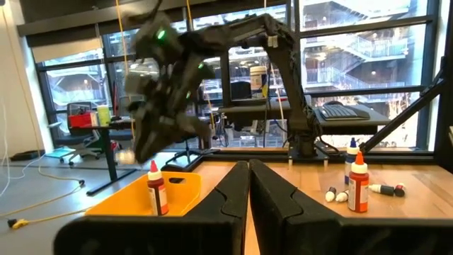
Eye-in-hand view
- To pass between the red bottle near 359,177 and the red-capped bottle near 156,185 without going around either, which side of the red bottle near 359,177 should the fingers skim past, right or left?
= left
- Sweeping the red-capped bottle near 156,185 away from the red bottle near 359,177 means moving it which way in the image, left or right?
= left
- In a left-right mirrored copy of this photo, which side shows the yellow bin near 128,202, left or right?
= right
